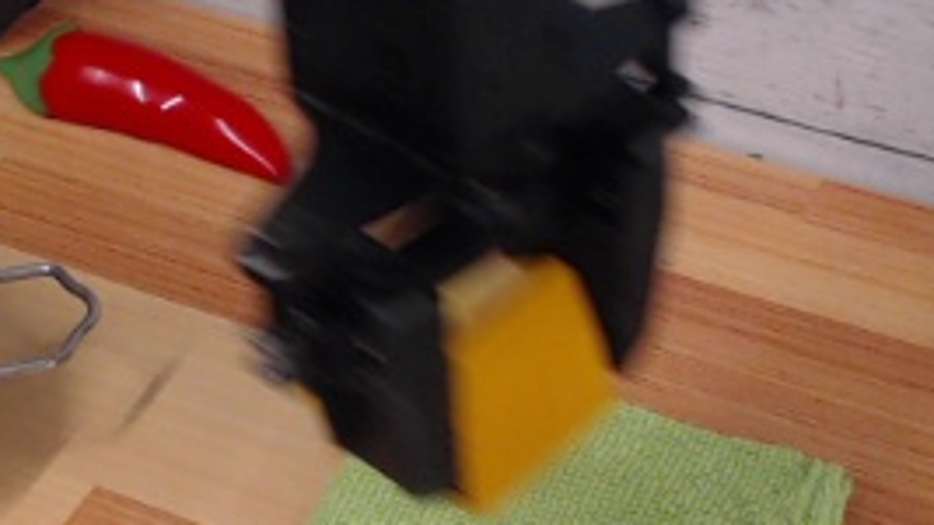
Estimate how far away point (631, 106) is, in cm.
38.8
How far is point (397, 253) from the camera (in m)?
0.365
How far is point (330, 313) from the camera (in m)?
0.353
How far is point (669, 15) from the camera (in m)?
0.384
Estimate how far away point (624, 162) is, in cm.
38.2
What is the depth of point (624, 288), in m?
0.400
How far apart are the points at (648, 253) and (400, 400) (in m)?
0.065
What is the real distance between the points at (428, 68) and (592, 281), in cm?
7.4
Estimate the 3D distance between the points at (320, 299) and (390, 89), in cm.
3.7
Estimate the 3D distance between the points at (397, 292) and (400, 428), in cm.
2.8
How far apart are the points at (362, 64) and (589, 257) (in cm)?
6.8
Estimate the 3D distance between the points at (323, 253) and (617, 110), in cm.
6.8
